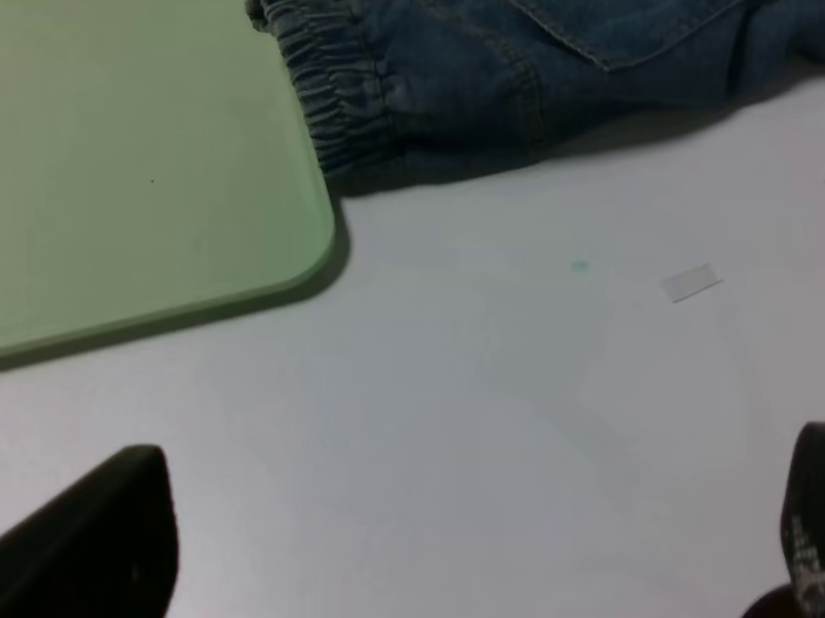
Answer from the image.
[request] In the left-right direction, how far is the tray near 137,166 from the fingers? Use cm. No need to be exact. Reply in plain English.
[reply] I need to move sideways to line up with the tray near 137,166, and the move is 14 centimetres left.
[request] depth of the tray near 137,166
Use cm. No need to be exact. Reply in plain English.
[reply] The tray near 137,166 lies at roughly 37 centimetres from the camera.
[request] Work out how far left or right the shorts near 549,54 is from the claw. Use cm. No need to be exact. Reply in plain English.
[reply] I need to move sideways to line up with the shorts near 549,54, and the move is 4 centimetres right.
